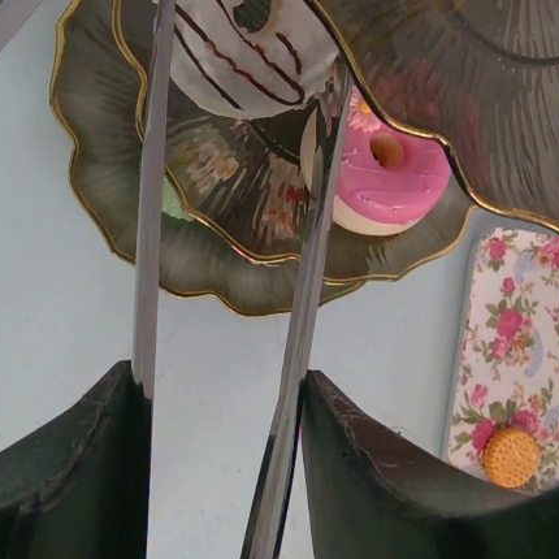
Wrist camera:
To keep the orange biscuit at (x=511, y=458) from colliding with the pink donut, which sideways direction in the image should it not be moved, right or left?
left

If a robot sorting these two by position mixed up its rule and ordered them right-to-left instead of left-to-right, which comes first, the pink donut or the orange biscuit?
the orange biscuit

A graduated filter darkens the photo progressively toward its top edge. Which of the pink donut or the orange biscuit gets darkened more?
the pink donut

